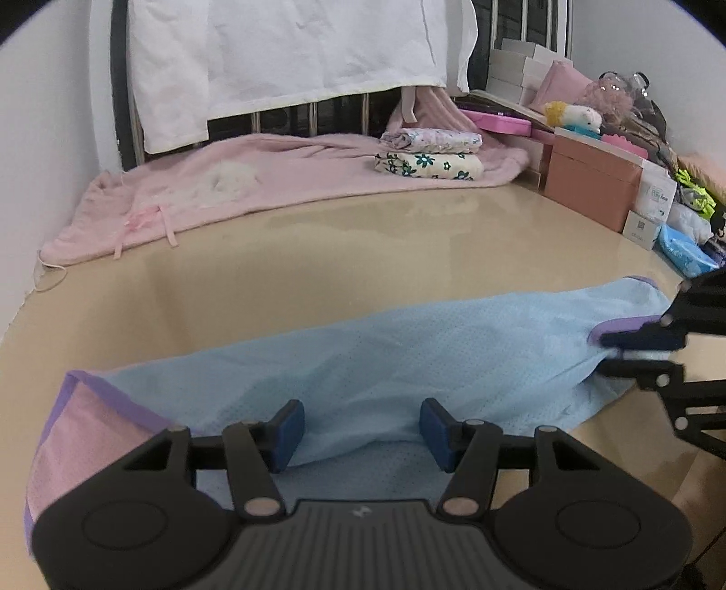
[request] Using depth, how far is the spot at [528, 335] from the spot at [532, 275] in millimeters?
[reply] Estimated: 137 mm.
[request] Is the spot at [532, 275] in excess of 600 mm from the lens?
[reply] no
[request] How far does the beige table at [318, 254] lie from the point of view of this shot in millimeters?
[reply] Maybe 315 mm.
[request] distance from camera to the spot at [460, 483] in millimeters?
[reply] It's roughly 70 mm from the lens.
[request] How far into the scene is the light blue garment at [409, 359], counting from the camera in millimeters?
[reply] The camera is 177 mm from the light blue garment at [409, 359].
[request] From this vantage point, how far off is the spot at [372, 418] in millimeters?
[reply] Depth: 152 mm.
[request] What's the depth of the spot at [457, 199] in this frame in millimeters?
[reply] Looks like 477 mm.
